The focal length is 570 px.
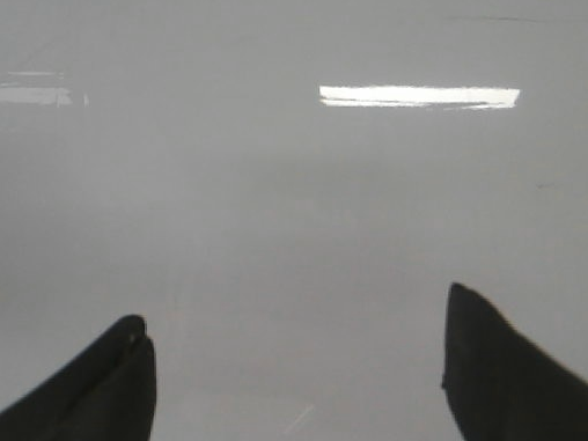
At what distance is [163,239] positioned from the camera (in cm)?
38.6

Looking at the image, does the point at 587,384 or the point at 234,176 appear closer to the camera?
the point at 587,384

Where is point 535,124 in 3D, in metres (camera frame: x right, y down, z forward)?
(0.144, -0.057, 0.341)

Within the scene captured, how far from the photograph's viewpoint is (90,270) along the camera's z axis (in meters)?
0.40

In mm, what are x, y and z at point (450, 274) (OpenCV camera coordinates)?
(99, 34, 362)

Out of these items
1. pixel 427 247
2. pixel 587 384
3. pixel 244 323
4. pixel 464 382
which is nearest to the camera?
pixel 587 384

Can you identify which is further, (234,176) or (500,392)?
(234,176)

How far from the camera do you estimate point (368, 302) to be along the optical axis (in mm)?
373

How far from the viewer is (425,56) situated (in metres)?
0.34

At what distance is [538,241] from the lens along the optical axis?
35.1cm

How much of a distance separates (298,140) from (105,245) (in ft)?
0.50

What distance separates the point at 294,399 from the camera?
39.4 centimetres

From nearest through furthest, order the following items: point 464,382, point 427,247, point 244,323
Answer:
point 464,382 → point 427,247 → point 244,323

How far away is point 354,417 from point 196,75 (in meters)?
0.25

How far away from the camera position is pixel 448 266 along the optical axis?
1.186 ft

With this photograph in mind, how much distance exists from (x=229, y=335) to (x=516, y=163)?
0.22m

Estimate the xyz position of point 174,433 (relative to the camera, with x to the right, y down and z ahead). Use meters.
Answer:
(-0.085, 0.150, 0.412)

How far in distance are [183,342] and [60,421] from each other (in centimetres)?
32.8

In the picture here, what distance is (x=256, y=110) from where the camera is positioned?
362 millimetres

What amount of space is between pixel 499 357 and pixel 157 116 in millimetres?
318

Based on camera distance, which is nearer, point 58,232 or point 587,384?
point 587,384

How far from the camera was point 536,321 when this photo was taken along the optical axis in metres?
0.36

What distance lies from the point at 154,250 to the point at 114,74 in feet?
0.39
